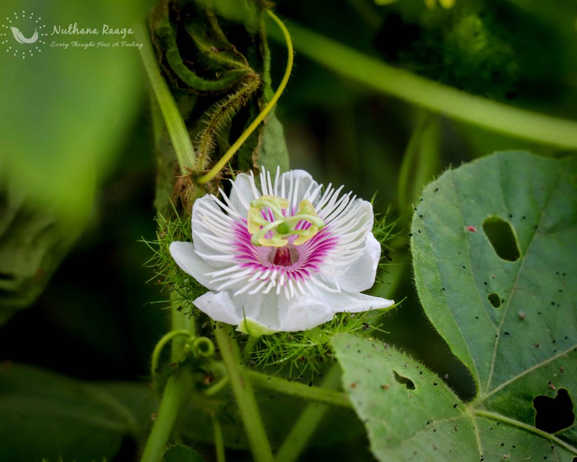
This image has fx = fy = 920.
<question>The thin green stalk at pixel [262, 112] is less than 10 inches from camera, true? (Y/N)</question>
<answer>Y</answer>
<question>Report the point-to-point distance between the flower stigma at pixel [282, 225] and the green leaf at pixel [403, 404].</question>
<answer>Just about 1.7 inches.</answer>
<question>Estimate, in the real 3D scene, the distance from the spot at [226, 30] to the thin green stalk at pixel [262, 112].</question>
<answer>They're about 0.8 inches apart.</answer>
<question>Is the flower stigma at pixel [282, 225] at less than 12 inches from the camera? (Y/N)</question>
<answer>Y</answer>
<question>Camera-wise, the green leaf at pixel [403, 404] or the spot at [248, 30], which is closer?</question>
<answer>The green leaf at pixel [403, 404] is closer to the camera.</answer>
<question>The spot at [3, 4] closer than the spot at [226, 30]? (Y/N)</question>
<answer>Y</answer>
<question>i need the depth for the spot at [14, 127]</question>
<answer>I'd estimate 6.2 inches.</answer>
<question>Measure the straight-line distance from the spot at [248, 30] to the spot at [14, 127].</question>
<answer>2.5 inches</answer>
